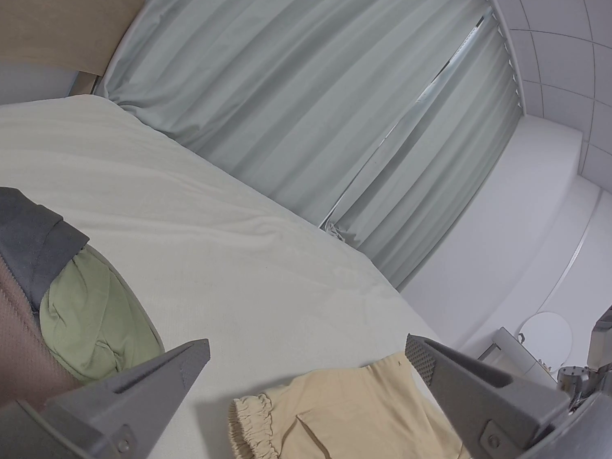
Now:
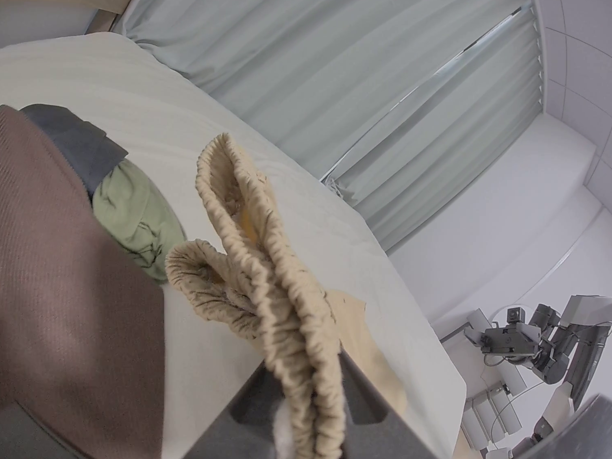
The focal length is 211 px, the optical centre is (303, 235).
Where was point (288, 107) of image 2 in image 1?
[277, 158]
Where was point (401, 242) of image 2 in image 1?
[412, 274]
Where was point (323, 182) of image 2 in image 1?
[323, 228]
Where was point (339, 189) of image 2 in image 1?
[340, 233]
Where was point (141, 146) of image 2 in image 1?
[112, 225]
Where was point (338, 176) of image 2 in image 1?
[337, 220]
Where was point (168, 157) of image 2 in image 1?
[143, 235]
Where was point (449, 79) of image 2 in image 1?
[431, 104]
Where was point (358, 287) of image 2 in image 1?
[378, 346]
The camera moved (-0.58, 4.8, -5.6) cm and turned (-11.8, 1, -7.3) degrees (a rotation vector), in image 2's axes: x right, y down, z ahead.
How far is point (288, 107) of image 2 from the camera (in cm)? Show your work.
Same point in image 1: (277, 158)
Lens distortion: too large to triangulate
Depth ≈ 102.3 cm
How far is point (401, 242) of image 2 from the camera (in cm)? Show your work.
Same point in image 1: (412, 274)
Lens distortion: too large to triangulate
Depth ≈ 219.9 cm
